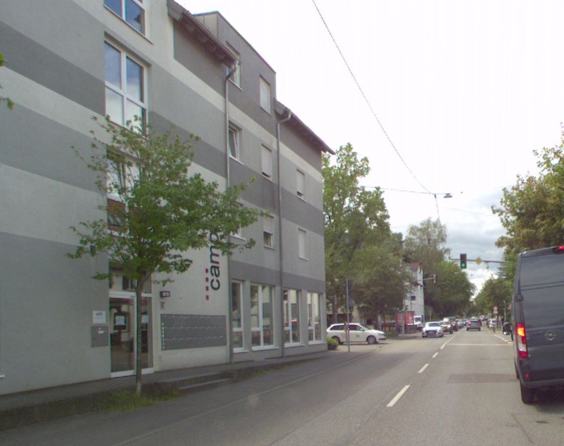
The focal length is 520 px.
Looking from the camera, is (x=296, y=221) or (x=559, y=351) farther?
(x=296, y=221)

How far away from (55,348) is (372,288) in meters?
32.2

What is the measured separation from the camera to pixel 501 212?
64.0ft

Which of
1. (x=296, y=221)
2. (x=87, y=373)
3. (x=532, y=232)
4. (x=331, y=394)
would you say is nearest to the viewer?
(x=331, y=394)

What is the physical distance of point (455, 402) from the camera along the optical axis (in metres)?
9.02

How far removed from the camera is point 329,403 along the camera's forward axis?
33.0 feet

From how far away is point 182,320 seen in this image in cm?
1659

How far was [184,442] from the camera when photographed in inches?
302

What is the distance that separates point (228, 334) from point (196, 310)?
2064mm

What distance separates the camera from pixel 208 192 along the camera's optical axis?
1254cm

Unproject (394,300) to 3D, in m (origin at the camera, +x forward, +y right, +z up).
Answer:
(45.22, 10.05, -6.66)

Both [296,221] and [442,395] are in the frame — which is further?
[296,221]

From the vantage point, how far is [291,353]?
77.5 feet

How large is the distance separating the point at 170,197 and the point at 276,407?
14.6 feet

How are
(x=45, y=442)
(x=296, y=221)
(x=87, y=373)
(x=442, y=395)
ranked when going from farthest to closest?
(x=296, y=221) > (x=87, y=373) > (x=442, y=395) > (x=45, y=442)

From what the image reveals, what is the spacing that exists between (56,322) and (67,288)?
2.74ft

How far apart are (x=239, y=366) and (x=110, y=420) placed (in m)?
7.78

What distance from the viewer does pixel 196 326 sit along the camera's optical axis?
17.5 m

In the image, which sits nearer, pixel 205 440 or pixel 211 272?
pixel 205 440

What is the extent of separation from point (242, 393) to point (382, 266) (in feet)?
107

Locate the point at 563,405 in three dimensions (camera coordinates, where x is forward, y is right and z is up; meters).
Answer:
(7.87, 4.82, -3.06)

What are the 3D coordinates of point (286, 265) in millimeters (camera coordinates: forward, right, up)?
(24129, 391, -1887)

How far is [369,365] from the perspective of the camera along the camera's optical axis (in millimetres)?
18823
